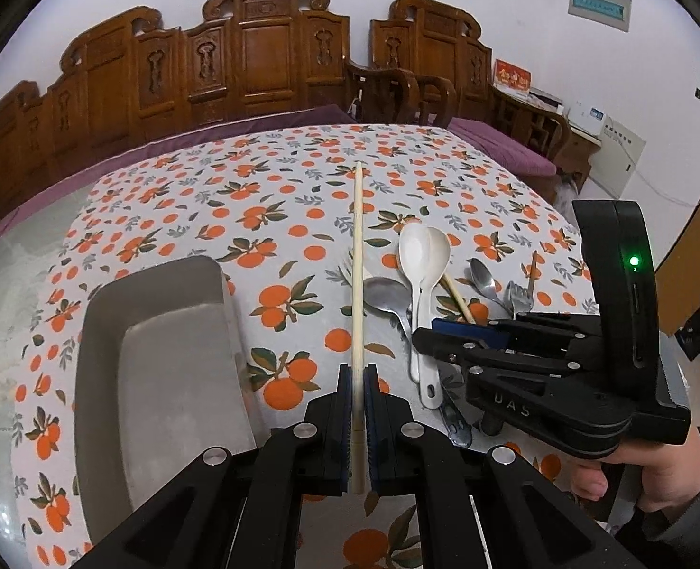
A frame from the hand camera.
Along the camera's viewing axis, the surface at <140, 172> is 42.6 cm out.
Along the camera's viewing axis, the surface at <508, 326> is 17.3 cm out.
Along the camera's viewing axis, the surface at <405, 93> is 65.4 cm out.
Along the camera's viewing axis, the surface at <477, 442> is 16.9 cm out.
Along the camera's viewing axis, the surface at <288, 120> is 94.9 cm out.
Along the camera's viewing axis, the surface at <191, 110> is 89.4 cm out.
